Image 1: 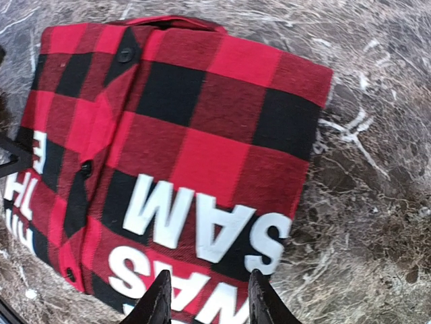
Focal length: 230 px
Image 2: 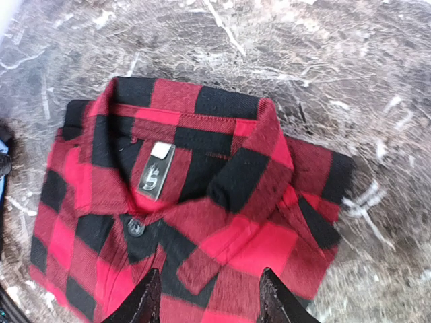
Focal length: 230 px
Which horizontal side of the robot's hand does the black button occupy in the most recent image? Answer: Left
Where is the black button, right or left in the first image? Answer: Left
